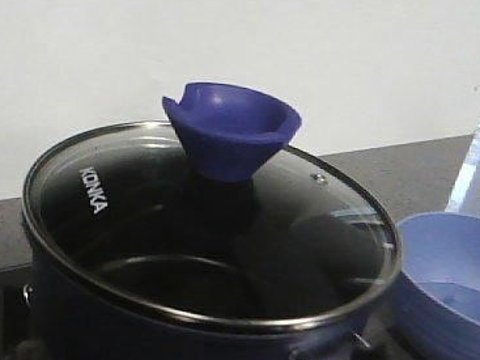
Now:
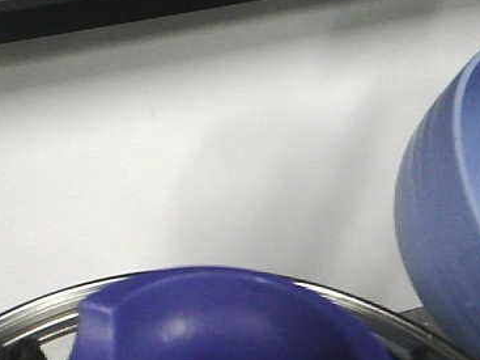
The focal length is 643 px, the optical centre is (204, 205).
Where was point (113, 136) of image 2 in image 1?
out of view
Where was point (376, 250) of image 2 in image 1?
[35, 115]
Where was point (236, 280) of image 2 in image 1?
moved
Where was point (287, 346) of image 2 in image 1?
moved
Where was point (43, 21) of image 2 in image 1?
out of view
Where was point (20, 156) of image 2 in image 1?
out of view
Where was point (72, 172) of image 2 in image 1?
out of view
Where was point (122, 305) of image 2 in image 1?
moved
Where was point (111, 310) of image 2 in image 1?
moved
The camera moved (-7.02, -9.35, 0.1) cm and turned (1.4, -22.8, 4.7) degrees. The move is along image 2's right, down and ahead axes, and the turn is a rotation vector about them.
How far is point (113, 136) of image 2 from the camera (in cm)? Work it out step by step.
In image 1: out of view, so can't triangulate
Depth by eye ~ 43.1 cm
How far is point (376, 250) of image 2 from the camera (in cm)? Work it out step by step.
In image 1: (35, 115)
Lens distortion: small
With the camera's turn undone = (35, 115) rotated by (-1.4, 22.8, -4.7) degrees = (289, 137)
Parallax in y = 137 - 250 = -113 px
Pixels from centre = 137 - 205 = -68 px
Depth = (focal length * move down - pixels from centre * move ahead) / parallax = (643 * (-9.35) - (-68) * 0.1) / (-113) = (-6012.05 - (-6.8)) / (-113) = -6005.25 / (-113) = 53.1 cm
